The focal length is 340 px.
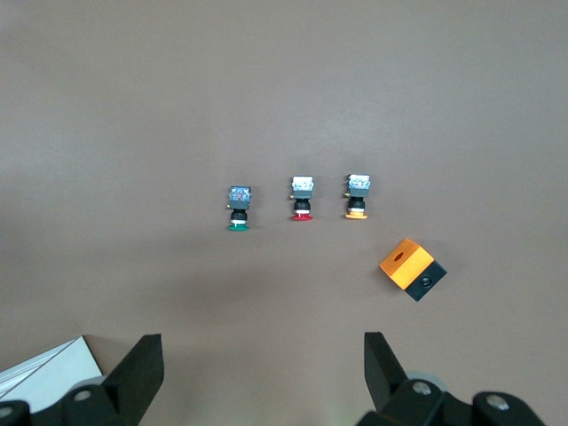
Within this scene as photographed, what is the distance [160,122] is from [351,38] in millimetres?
369

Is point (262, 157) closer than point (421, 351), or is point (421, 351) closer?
point (262, 157)

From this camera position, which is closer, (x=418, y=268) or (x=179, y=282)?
(x=418, y=268)

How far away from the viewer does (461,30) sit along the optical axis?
588 mm

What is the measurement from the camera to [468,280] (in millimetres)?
645

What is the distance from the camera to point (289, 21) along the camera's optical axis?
0.591 m

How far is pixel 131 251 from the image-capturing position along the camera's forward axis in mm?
647

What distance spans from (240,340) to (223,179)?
312 millimetres

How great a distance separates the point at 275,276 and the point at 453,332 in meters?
0.360

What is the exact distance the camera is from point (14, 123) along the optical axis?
62.1 centimetres

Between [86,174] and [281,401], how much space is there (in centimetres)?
57.8

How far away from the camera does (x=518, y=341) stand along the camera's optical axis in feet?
2.159

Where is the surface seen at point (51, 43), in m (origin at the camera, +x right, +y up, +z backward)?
(-0.417, 0.304, -0.603)

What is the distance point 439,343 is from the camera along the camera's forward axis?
2.169 ft

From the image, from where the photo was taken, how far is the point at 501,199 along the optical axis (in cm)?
62.4

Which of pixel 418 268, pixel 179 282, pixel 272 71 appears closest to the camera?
pixel 418 268

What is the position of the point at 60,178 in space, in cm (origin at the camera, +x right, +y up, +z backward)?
(-41.9, 6.6, -63.3)

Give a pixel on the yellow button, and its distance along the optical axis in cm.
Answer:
(357, 196), 60.1 cm
